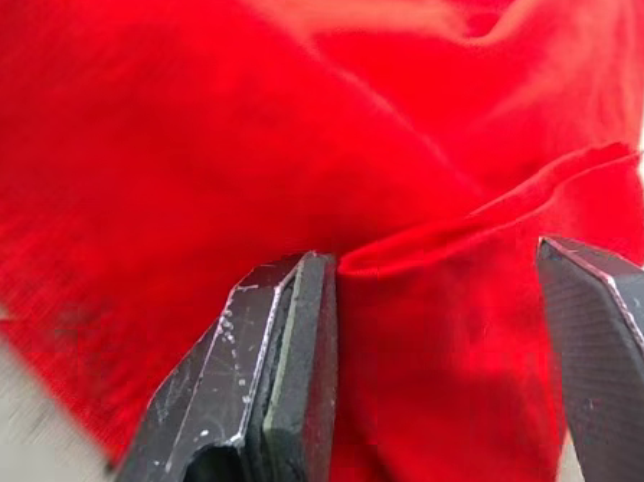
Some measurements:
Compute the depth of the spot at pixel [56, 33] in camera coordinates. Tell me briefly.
The z-distance from the camera to the spot at pixel [56, 33] is 7.9cm.
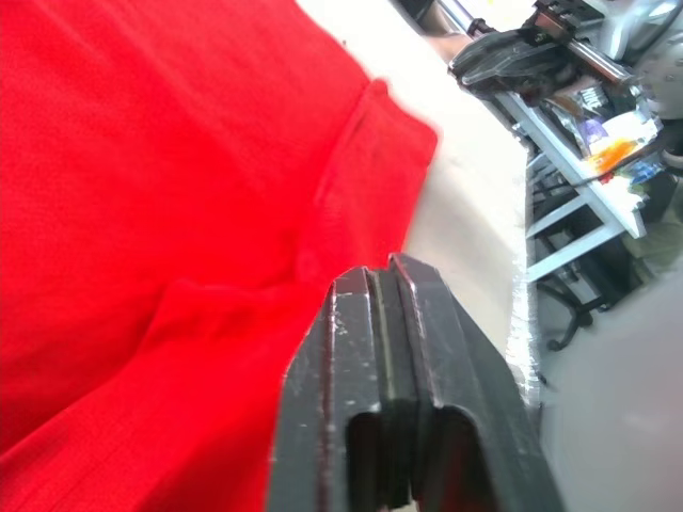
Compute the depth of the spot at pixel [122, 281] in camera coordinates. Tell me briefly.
The z-distance from the camera to the spot at pixel [122, 281] is 13.4cm.
